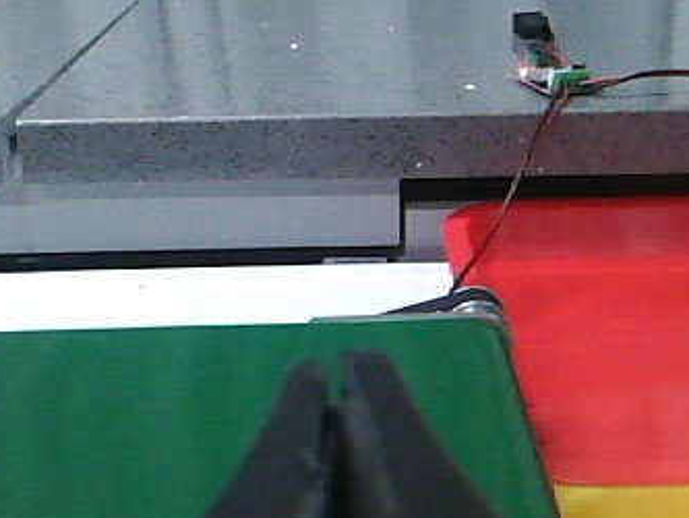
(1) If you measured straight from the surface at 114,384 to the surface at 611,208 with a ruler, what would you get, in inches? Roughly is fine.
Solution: ~13 in
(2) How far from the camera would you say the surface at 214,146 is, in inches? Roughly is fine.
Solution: ~22 in
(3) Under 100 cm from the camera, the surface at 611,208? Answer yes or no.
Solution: Yes
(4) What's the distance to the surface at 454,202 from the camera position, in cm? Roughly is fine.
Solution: ~60 cm
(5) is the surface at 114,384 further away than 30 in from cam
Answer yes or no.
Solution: No
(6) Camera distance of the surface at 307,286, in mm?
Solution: ~582 mm
